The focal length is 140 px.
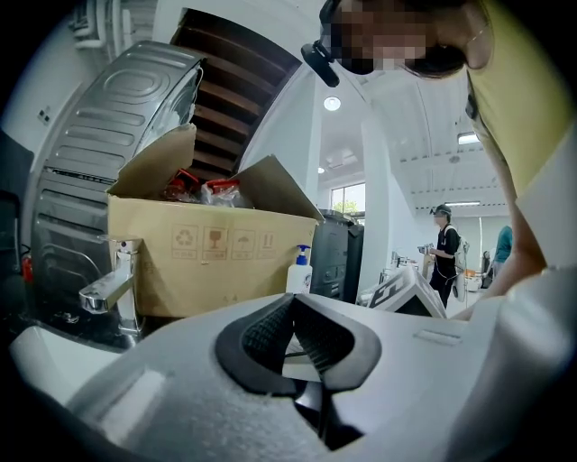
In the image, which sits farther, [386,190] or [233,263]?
[386,190]

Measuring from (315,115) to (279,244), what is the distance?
3.303 feet

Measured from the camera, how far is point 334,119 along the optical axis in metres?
1.759

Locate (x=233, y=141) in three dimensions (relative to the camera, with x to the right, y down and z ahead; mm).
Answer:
(-736, -1144, 1511)

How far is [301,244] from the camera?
369 mm

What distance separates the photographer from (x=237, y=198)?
1.721 ft

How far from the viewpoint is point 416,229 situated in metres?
4.350

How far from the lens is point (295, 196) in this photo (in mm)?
395

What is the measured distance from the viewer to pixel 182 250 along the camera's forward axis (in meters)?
0.224

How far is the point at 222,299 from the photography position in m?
0.280

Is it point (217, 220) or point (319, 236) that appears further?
point (319, 236)

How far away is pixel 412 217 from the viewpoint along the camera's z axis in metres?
4.252

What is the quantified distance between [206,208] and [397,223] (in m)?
5.135

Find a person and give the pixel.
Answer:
(445, 254)

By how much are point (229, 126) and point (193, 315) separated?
1774mm

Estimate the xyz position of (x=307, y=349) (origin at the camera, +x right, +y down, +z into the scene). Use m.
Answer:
(0.014, 0.091, 0.082)

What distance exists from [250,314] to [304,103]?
56.09 inches

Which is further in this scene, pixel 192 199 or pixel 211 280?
pixel 192 199
